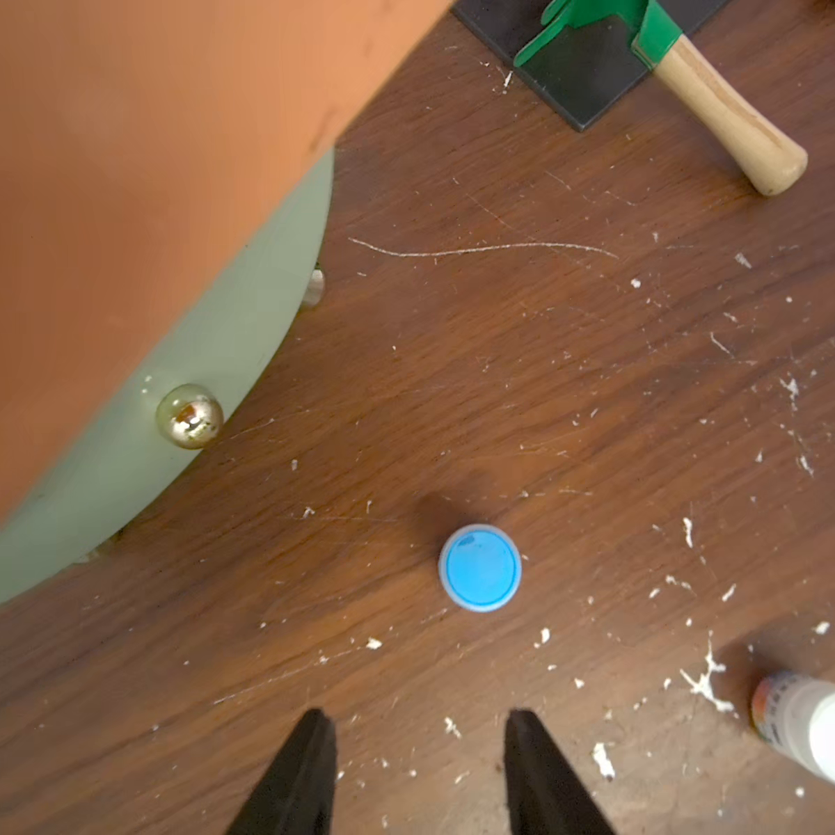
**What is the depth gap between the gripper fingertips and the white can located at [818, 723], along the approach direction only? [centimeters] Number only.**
5.6

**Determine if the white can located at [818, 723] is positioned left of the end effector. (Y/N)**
N

